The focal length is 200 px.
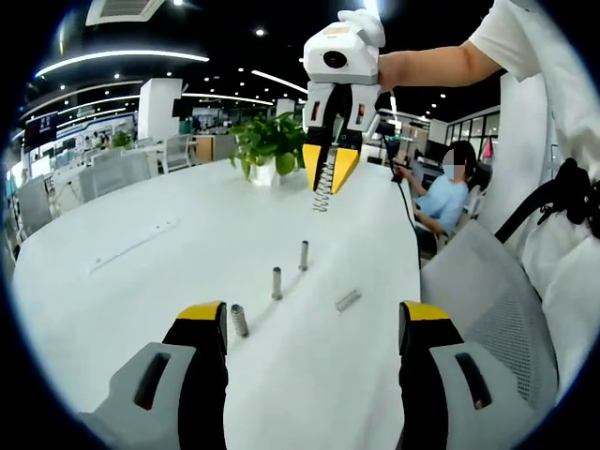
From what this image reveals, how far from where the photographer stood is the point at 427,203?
3.516ft

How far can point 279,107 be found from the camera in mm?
5490

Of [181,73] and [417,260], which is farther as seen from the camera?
[181,73]

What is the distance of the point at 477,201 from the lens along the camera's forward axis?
1731 mm

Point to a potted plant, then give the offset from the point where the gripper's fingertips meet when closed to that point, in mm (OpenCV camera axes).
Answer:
[273,144], offset (-124, -310, 517)

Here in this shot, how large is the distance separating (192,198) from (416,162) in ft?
10.437

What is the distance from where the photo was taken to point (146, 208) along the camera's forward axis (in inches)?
18.86

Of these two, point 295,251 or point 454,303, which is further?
point 295,251

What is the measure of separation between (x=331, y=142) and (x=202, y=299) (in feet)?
0.923

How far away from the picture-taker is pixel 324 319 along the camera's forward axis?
0.256 meters

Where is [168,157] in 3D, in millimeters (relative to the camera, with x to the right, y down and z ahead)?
(-2037, -889, 2255)

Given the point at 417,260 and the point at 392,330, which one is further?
the point at 417,260

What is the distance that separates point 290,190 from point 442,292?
1.978 feet

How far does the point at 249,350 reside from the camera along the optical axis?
7.72 inches

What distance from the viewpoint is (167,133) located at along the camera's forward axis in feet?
13.386

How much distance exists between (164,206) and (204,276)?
0.374m

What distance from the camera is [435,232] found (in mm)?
926

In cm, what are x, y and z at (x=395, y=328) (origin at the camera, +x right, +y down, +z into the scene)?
(12.6, 16.0, 24.1)
